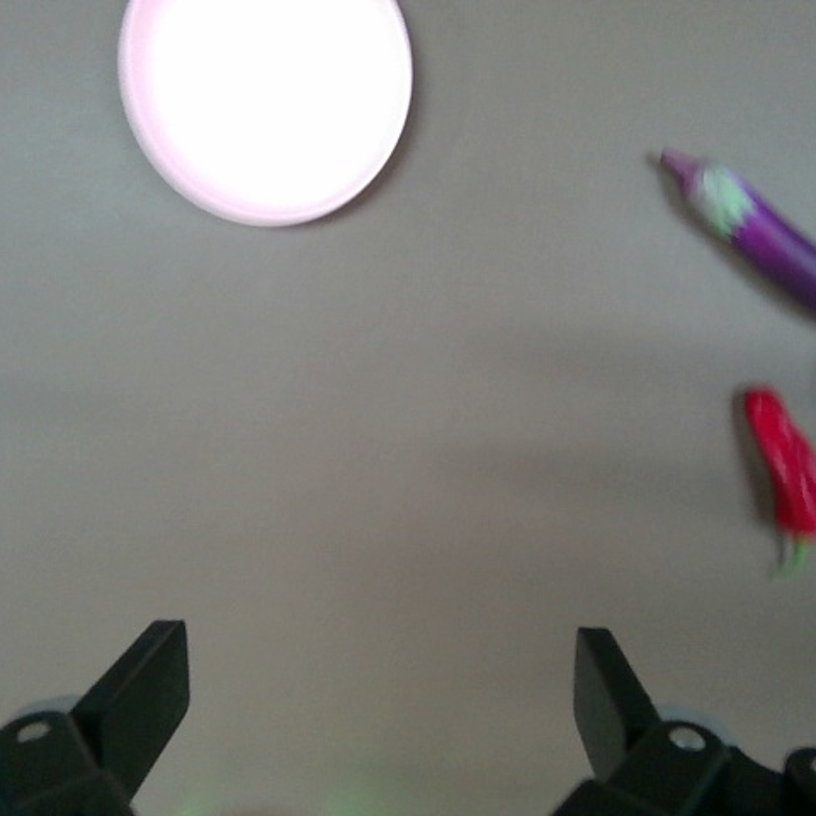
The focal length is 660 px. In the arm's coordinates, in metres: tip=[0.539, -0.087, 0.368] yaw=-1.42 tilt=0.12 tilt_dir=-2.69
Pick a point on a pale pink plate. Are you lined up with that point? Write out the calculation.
Pale pink plate: pixel (266, 102)
Spot straight below the gripper: (393, 400)
Gap right in the image: about -0.085 m
Gap up in the image: about 0.221 m
Image right, in the arm's axes = (cos(yaw), sin(yaw)) = (cos(-1.42), sin(-1.42)) = (0.150, -0.989)
Image up, in the arm's axes = (-sin(yaw), cos(yaw)) = (0.989, 0.150)
Move = gap right * image right + gap up * image up = -0.085 * (0.150, -0.989) + 0.221 * (0.989, 0.150) = (0.206, 0.117) m
Target = tip + move = (0.539, -0.087) + (0.206, 0.117) = (0.745, 0.030) m
Distance to move = sqrt(0.206^2 + 0.117^2) = 0.237 m
Lined up (within 0.02 m)? 0.237 >= 0.02, so no
